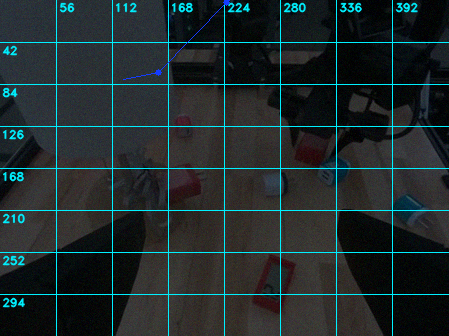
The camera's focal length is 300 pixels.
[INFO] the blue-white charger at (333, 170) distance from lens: 47.1cm
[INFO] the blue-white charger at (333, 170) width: 4.9cm
